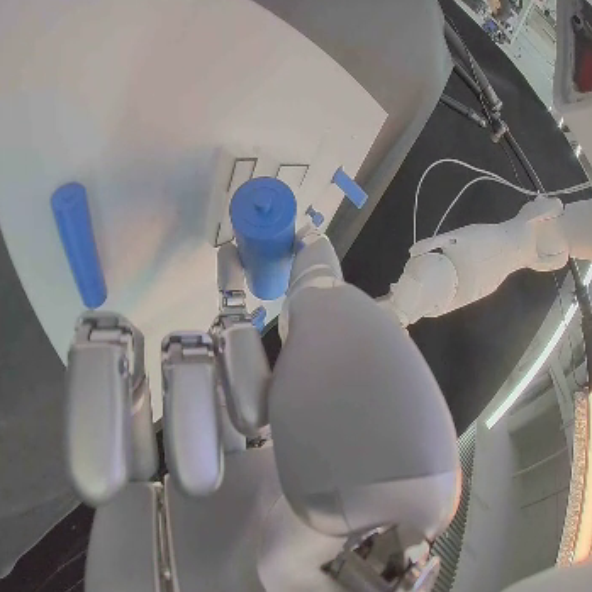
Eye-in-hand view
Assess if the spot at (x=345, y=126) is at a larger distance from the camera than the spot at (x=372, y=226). no
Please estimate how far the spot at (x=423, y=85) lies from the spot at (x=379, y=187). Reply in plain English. The vector from the spot at (x=423, y=85) to the spot at (x=379, y=187) has a length of 26.1cm.
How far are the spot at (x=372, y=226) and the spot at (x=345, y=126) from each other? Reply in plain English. The estimated distance from the spot at (x=345, y=126) to the spot at (x=372, y=226) is 60.4cm.
